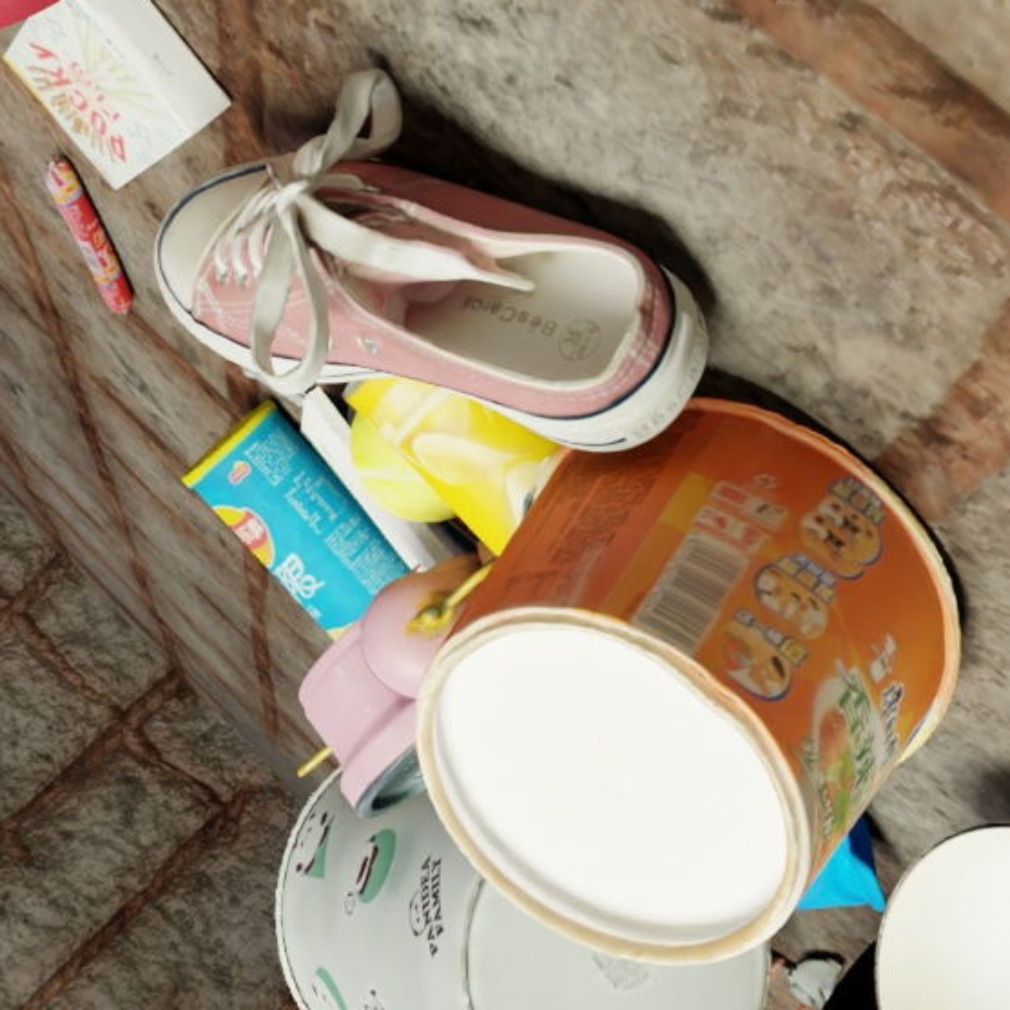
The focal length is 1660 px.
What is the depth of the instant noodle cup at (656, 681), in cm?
50.8
